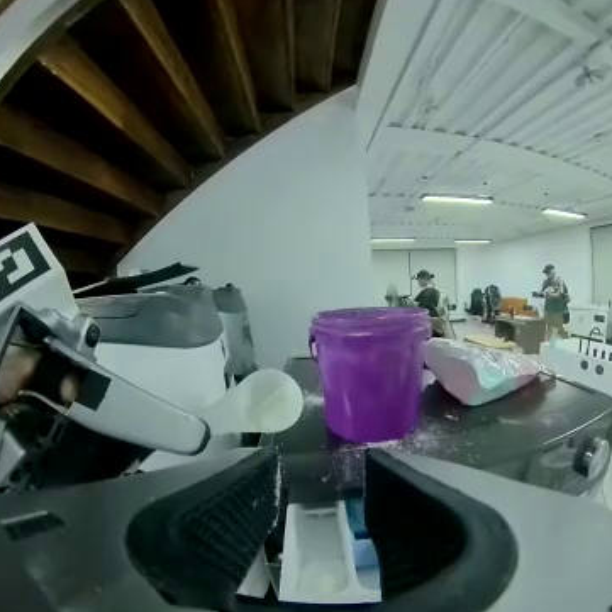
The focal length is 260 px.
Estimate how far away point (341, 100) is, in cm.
146.2
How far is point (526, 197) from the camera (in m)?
3.374
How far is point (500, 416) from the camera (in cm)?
33.4
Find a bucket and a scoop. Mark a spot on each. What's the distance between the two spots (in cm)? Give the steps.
Bucket: pixel (370, 353), depth ≈ 29.1 cm
Scoop: pixel (268, 402), depth ≈ 17.4 cm
Gap in the image plane ≈ 9.6 cm
Depth gap = 29.1 − 17.4 = 11.7 cm
Straight-line distance = √(gap in the image plane² + depth gap²) = √(9.6² + 11.7²) = 15.1 cm
